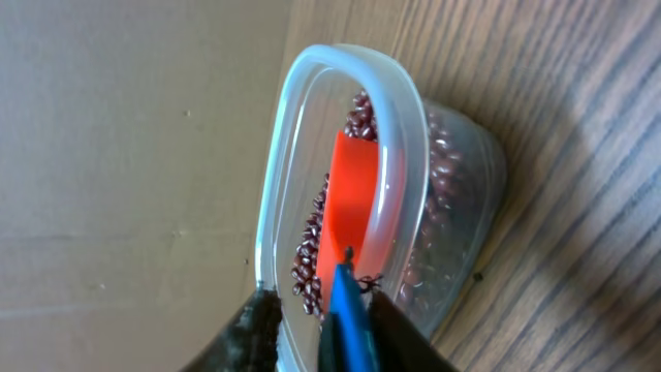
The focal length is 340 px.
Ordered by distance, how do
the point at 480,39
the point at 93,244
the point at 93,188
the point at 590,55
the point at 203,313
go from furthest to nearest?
the point at 203,313
the point at 93,244
the point at 93,188
the point at 480,39
the point at 590,55

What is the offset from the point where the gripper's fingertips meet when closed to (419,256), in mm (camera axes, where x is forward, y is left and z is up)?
(33, -35, 7)

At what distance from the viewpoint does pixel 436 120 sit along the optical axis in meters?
0.127

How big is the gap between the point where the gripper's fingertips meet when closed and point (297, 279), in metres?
0.123

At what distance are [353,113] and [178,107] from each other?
0.325 meters

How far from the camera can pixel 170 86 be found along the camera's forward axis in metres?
0.414

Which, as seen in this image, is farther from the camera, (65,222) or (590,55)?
(65,222)

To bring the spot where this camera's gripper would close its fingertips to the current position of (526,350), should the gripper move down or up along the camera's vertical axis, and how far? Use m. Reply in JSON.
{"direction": "down", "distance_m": 0.031}

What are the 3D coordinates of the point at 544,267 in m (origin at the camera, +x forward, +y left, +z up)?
(0.126, -0.082, -0.031)

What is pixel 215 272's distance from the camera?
22.58 inches

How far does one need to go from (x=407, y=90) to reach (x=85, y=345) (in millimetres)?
679

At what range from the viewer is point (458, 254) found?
13.6 centimetres

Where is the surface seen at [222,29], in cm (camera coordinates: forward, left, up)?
(40.5, 12.8, 18.8)

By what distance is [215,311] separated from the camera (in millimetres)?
615

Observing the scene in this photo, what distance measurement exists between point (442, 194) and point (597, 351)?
7.1cm

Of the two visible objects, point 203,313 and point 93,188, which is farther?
point 203,313

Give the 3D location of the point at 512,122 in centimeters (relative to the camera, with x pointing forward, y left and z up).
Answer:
(14.0, -7.8, 2.6)

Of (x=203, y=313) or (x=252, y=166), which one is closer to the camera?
(x=252, y=166)

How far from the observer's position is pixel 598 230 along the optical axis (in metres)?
0.111

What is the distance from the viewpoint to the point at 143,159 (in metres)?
0.444

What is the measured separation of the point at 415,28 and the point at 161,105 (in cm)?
34.4

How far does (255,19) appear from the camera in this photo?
41.2 cm

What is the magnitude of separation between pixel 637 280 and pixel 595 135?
0.155ft

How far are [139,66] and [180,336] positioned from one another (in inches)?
18.67

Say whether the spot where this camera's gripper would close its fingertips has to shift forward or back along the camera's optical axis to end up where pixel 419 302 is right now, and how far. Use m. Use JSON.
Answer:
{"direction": "forward", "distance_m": 0.047}

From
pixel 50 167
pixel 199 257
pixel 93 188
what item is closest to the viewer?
pixel 50 167

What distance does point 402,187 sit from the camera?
0.308ft
